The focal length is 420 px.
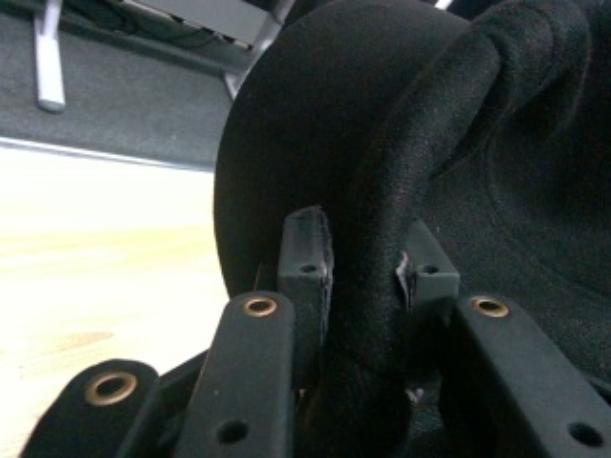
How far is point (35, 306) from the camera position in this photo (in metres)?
0.311

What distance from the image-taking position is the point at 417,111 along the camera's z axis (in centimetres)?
8.8

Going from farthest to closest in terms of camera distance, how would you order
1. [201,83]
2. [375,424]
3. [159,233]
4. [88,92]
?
[201,83] → [88,92] → [159,233] → [375,424]

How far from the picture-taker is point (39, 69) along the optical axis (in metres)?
1.254

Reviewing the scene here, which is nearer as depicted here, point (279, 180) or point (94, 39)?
point (279, 180)

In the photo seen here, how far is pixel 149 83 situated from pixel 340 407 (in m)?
1.693

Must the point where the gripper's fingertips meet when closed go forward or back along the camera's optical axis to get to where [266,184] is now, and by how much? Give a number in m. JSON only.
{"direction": "forward", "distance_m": 0.023}

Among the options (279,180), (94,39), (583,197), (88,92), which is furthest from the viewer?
(94,39)

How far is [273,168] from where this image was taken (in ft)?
0.446

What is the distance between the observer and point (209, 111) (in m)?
1.648

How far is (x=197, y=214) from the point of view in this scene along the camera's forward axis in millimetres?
462

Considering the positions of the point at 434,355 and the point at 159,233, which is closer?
the point at 434,355

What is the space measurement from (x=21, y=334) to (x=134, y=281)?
0.094 metres

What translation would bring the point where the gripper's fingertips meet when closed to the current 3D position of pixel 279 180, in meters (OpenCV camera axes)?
(-0.019, -0.023, 0.021)

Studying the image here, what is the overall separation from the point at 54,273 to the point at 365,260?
1.093 feet

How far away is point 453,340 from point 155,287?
0.346m

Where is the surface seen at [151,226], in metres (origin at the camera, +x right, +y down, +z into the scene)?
(-0.154, -0.003, 0.417)

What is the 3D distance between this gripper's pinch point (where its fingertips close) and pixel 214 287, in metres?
0.320

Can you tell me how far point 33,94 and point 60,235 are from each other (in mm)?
1106

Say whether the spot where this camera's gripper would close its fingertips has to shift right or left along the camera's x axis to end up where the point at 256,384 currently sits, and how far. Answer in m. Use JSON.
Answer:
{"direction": "left", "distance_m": 0.018}

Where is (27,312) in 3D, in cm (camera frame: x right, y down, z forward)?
(-20.5, 6.1, 30.6)

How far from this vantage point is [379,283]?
0.079m

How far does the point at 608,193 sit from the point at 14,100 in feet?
4.624

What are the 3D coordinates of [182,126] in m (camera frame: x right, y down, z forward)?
(-0.440, -0.366, 1.489)

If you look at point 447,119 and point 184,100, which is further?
point 184,100

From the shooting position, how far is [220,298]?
1.338 ft

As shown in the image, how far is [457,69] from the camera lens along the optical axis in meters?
0.091
